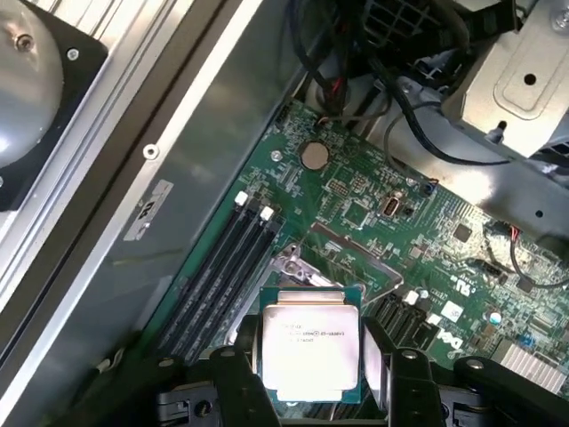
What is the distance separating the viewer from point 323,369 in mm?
138

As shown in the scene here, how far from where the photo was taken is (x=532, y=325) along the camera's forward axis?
0.832 ft

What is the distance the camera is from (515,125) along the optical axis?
6.90 inches

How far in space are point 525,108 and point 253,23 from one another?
0.478 ft

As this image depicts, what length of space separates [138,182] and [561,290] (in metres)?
0.295

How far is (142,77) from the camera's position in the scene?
0.954ft

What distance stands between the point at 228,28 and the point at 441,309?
23.5 centimetres

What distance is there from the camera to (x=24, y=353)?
4.26 inches

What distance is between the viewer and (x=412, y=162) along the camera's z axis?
27.3 centimetres

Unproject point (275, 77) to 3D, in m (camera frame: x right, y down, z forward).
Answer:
(-0.005, -0.086, 0.215)

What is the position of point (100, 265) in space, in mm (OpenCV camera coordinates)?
(-58, 15, 110)

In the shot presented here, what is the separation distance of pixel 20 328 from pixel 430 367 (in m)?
0.125

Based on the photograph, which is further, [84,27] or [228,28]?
[84,27]

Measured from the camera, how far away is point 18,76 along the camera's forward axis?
0.250 m

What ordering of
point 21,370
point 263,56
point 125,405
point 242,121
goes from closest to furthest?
1. point 125,405
2. point 21,370
3. point 263,56
4. point 242,121

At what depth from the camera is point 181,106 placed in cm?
11.0

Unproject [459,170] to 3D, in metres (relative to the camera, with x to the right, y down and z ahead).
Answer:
(0.136, -0.037, 0.271)

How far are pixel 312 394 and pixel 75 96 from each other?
0.289m

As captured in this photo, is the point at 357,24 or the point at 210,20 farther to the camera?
the point at 357,24

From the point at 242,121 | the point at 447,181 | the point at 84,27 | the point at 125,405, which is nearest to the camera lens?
the point at 125,405

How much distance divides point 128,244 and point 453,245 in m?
0.220

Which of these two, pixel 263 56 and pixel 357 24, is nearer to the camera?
pixel 263 56

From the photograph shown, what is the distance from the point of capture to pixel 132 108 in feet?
0.357
